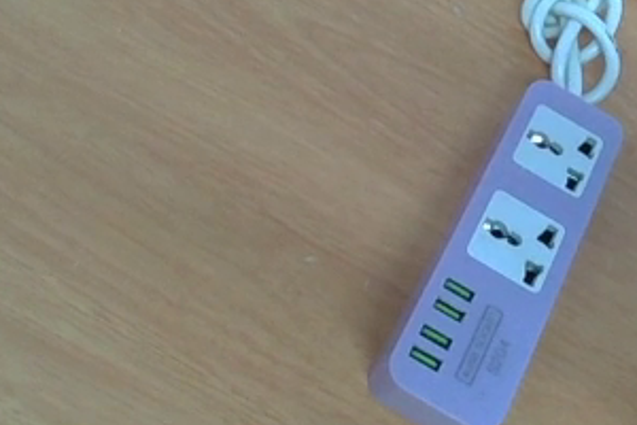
**Question:** Placing a thin print of this photo face up on a lightbox and looking down, which side would the purple power strip appear on: left or right?
**Answer:** right

**Question:** If the robot turned its wrist camera as little as possible so that the purple power strip just slipped out of view, would it turn right or left?
**Answer:** left

